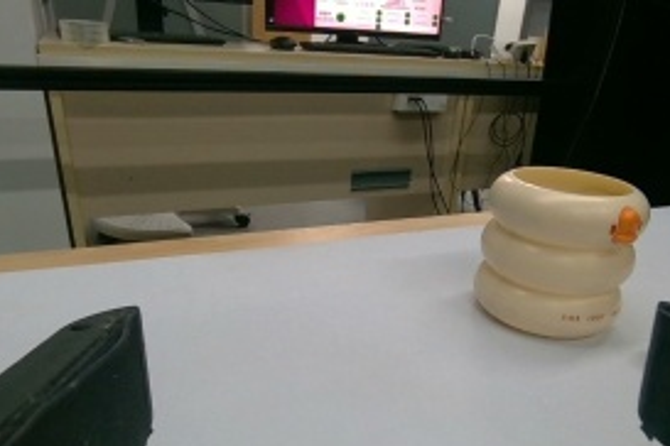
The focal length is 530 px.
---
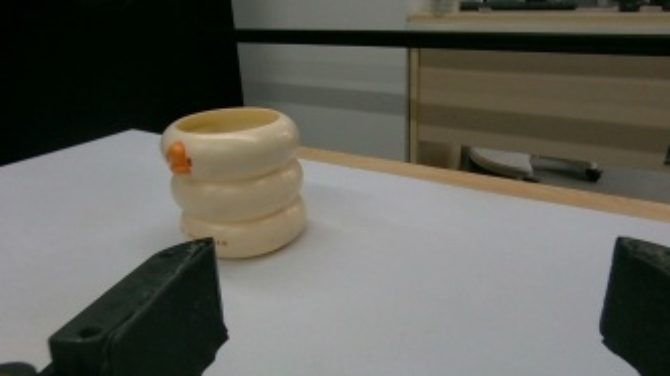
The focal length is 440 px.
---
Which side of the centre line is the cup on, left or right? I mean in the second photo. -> left
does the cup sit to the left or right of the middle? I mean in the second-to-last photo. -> right
